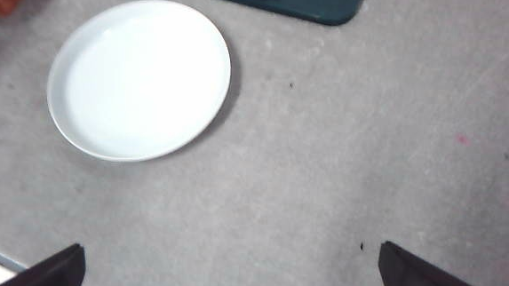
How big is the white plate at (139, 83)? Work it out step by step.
Real size ~ 18.7 cm
Edge pixels: (55, 123), (222, 39)
Apparent size = sqrt((222 - 55)**2 + (123 - 39)**2) = 187 px
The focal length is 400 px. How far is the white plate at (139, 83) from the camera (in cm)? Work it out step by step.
Distance from the camera = focal length * real size / apparent size = 400 * 18.7 / 187 = 40.0 cm
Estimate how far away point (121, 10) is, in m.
0.437
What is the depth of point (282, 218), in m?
0.347
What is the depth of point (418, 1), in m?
0.414
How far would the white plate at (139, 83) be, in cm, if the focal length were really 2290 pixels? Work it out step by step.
Distance from the camera = focal length * real size / apparent size = 2290 * 18.7 / 187 = 229.0 cm
